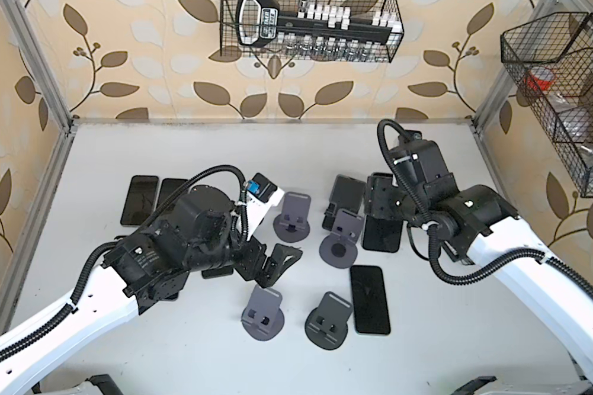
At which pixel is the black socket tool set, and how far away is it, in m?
(260, 21), 0.862 m
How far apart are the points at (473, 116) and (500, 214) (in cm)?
84.6
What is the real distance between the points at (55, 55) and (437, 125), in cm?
104.0
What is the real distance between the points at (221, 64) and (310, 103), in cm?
28.0
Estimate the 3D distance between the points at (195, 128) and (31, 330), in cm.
82.7
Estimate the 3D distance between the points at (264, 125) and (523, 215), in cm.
70.3
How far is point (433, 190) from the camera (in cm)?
58.1
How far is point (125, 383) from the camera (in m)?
0.829
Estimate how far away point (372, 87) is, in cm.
118.0
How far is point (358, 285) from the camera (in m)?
0.915
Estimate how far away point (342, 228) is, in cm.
93.1
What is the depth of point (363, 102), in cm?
120.9
